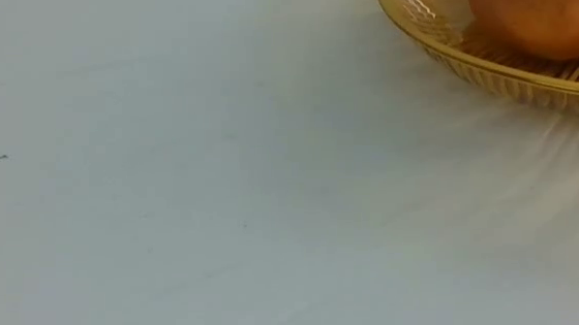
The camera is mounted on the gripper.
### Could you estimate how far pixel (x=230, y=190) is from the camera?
It's about 32.2 cm away.

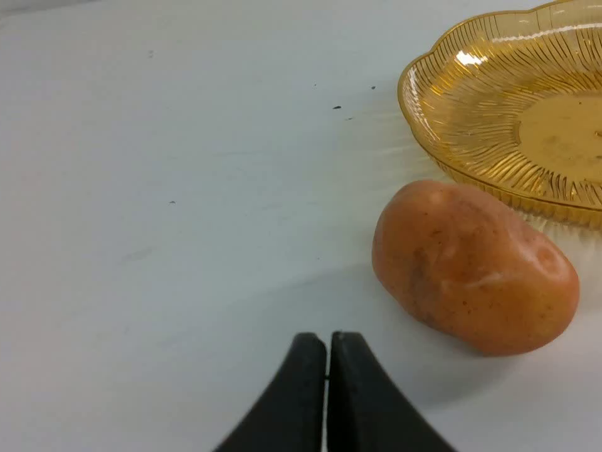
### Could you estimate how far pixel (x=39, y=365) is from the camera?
It's about 28.0 cm away.

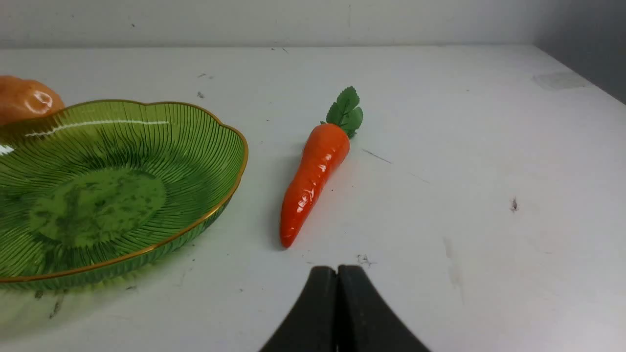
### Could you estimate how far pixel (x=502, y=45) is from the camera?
It's about 73.7 cm away.

